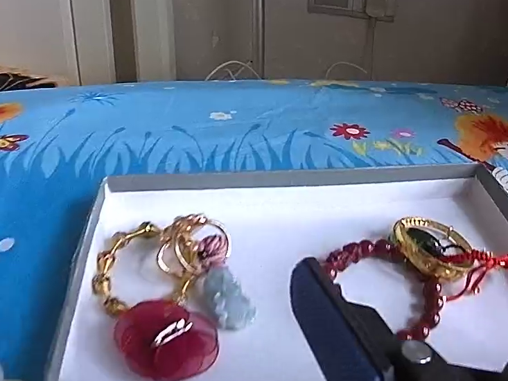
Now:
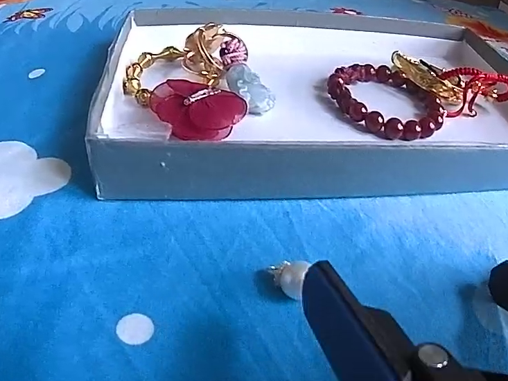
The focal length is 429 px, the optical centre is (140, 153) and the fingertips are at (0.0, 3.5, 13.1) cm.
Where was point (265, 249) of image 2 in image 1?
out of view
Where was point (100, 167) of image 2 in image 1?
out of view
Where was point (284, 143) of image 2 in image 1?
out of view
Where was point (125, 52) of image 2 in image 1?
[96, 234]
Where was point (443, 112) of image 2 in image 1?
[443, 299]
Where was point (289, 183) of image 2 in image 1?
out of view
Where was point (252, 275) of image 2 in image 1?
out of view
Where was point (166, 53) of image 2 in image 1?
[142, 231]
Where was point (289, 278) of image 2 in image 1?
out of view
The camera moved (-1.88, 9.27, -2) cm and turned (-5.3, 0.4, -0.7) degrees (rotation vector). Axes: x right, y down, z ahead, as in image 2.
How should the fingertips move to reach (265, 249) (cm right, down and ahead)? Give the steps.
In image 1: out of view, so can't triangulate
Depth ~ 15.9 cm
Right of the camera ~ 4.8 cm
Down from the camera ~ 3.7 cm
From the fingertips = (right, down, depth) - fingertips = (4.8, 3.7, 15.9) - (0.0, 3.5, 13.1) = (4.8, 0.2, 2.8) cm
Between the fingers? no
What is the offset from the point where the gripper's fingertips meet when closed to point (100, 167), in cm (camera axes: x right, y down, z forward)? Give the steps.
In image 1: out of view, so can't triangulate
Depth ~ 17.5 cm
Right of the camera = (x - centre x) * depth / focal length = (100 - 140) * 17.5 / 429 = -1.6 cm
Down from the camera = (y - centre y) * depth / focal length = (167 - 153) * 17.5 / 429 = 0.6 cm
From the fingertips = (right, down, depth) - fingertips = (-1.6, 0.6, 17.5) - (0.0, 3.5, 13.1) = (-1.6, -2.9, 4.4) cm
Between the fingers? no
